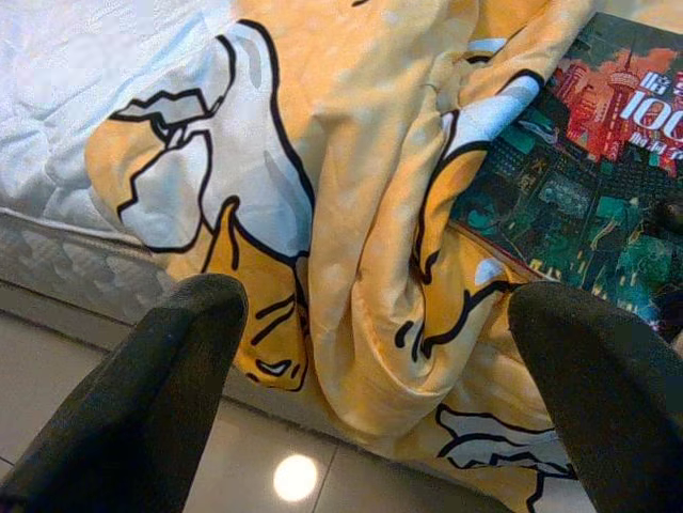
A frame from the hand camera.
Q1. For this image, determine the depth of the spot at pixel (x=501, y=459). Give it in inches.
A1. about 13.8 inches

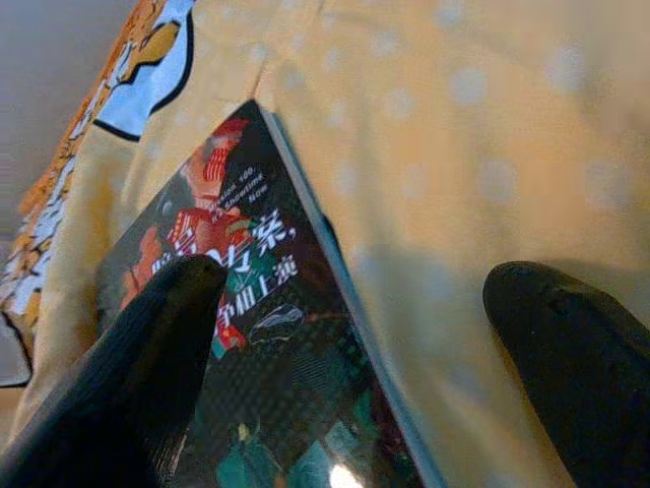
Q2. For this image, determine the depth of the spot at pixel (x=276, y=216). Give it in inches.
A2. about 5.8 inches

